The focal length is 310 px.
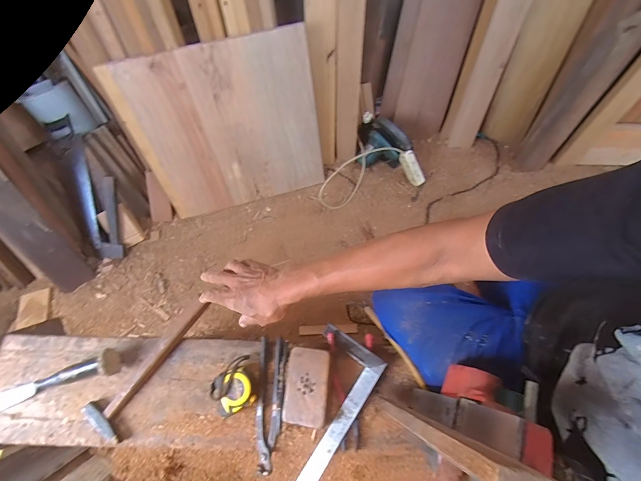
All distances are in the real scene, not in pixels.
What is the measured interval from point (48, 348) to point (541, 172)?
184.6cm

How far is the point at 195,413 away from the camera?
56.3cm

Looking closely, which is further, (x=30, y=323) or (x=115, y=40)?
(x=30, y=323)

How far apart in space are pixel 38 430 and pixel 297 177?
1096 mm

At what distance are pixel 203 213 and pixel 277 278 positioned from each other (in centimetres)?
100.3

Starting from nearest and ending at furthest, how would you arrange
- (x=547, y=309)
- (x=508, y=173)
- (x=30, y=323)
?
(x=547, y=309) < (x=30, y=323) < (x=508, y=173)

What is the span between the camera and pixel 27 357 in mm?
611

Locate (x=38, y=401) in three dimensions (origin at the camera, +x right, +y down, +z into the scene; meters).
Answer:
(-0.529, 0.302, 0.583)

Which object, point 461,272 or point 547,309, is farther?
point 547,309

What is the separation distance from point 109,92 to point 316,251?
880 millimetres

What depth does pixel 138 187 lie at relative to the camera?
1.293m

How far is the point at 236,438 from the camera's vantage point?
547mm

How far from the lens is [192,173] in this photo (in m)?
1.212

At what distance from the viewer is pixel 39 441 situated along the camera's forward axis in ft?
1.837

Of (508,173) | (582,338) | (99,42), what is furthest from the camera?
(508,173)

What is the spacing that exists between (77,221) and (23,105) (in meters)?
0.445

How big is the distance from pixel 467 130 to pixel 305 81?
0.822 metres

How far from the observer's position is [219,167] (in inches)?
48.38

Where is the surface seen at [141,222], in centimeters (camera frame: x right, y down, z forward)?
(-76.7, -7.5, 133.2)

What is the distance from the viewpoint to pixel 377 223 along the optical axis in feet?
4.359

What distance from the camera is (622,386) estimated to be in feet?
0.959

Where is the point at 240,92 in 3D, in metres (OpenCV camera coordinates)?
(-0.269, -0.496, 1.043)

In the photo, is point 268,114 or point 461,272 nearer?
point 461,272
